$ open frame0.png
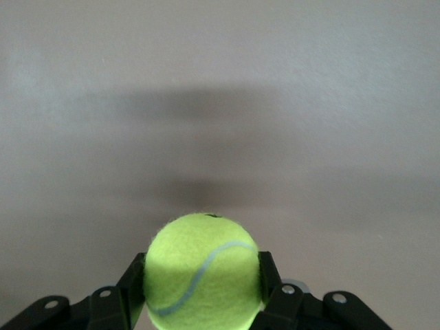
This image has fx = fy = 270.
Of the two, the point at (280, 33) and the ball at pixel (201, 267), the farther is the point at (280, 33).
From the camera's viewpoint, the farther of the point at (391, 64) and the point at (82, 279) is the point at (82, 279).
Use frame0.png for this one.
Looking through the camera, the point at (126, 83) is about 0.273m away.
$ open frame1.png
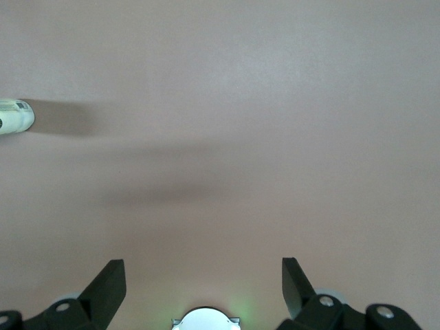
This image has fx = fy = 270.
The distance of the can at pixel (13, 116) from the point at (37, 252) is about 0.368m.
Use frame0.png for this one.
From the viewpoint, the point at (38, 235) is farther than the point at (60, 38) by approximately 0.068m.
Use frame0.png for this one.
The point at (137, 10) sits 0.253m from the camera.
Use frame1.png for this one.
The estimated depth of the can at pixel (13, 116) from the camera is 0.517m.
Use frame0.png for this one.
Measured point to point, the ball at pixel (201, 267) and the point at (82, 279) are 0.304m apart.
